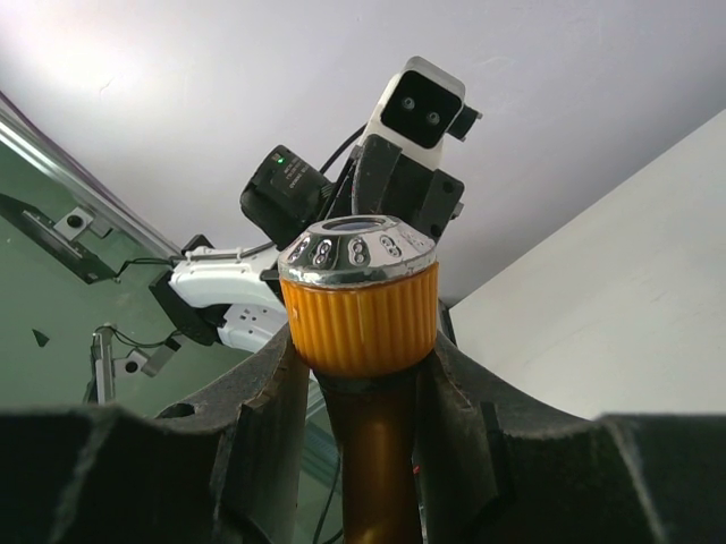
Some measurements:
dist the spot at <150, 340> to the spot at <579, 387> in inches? ~33.8 inches
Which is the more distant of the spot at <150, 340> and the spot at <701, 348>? the spot at <150, 340>
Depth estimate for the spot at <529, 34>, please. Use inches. ~25.6 inches
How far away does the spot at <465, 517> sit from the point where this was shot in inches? ~2.8 inches
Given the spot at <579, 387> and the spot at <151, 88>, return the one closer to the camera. the spot at <579, 387>
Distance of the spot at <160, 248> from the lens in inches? ~31.9 inches
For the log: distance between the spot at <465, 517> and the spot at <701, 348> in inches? ~18.5 inches
